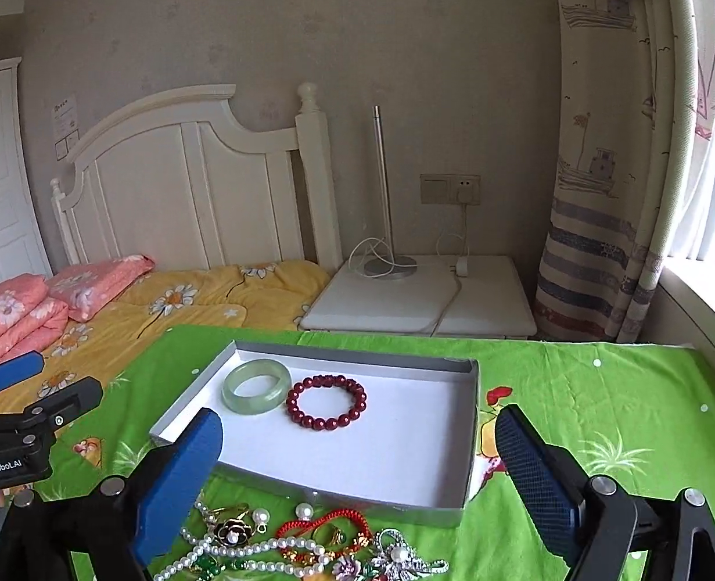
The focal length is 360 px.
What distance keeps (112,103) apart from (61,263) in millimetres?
1095

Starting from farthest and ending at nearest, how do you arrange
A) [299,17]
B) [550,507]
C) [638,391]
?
1. [299,17]
2. [638,391]
3. [550,507]

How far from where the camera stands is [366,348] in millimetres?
435

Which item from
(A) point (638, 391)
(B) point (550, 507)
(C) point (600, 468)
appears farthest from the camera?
(A) point (638, 391)

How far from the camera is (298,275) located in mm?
1057

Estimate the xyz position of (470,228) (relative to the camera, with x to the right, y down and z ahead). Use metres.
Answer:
(0.341, -0.192, 1.038)

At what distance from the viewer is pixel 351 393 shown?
1.192 ft

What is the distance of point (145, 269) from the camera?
1310 millimetres

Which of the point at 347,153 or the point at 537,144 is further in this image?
the point at 347,153

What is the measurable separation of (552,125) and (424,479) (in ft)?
3.25

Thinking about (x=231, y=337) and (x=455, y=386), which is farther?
(x=231, y=337)

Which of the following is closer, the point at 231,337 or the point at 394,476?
the point at 394,476

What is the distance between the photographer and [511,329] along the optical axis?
0.71 m

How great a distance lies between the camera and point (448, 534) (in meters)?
0.21

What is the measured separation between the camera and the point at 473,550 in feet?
0.64

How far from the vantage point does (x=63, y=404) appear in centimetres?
13.6

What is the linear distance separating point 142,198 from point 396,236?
102.7 centimetres

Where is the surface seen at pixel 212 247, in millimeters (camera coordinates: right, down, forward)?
(-534, -164, 1247)

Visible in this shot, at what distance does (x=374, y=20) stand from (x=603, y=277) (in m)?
0.91

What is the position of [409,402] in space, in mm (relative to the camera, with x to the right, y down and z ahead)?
(51, 111, 341)

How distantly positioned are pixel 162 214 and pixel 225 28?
744 millimetres

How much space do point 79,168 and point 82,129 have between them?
0.20 m

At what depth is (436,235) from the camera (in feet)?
3.52
